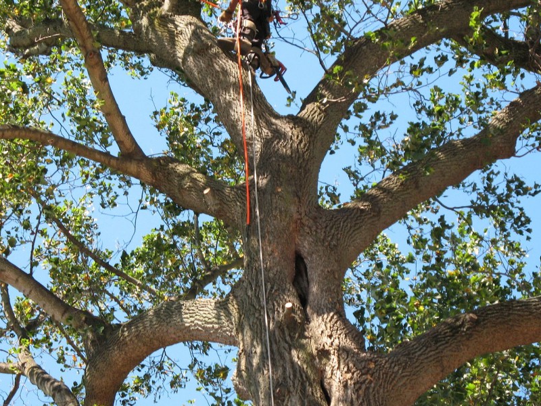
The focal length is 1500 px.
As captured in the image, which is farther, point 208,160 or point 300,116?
point 208,160

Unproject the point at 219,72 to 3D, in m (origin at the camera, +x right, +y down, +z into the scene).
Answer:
(-0.44, -1.13, 12.93)

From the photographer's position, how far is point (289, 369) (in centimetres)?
911

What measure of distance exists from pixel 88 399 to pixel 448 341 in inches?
144

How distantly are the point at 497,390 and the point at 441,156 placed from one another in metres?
2.79

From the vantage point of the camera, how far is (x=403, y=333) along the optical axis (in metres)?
13.3

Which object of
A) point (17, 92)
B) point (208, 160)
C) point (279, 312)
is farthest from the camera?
point (208, 160)

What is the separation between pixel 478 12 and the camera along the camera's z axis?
40.2 feet

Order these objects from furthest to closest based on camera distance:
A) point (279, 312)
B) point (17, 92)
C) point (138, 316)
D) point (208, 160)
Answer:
point (208, 160)
point (17, 92)
point (138, 316)
point (279, 312)

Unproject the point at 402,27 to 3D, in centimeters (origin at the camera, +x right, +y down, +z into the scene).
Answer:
(117, -155, 1329)

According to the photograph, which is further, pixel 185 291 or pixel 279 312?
pixel 185 291

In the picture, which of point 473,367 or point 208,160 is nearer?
point 473,367

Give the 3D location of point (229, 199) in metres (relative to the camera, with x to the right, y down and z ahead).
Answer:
(-0.32, -0.02, 11.65)

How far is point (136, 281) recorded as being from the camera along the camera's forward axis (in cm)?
1473

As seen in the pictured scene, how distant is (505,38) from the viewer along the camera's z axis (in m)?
14.5

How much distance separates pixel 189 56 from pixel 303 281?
3603 millimetres

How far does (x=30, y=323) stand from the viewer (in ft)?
50.9

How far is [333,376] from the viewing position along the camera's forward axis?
29.8 feet

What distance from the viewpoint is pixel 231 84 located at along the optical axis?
501 inches

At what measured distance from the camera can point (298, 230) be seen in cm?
1089

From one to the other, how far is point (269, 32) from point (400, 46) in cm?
199

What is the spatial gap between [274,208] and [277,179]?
441 millimetres

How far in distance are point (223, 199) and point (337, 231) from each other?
1204 millimetres
